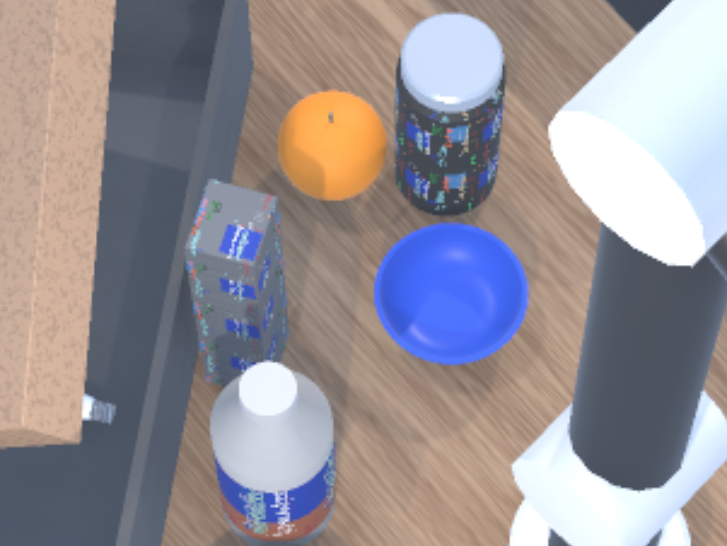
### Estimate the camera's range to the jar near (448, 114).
141 cm.

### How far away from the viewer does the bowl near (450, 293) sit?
150 cm.

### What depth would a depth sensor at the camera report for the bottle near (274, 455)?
132 cm.

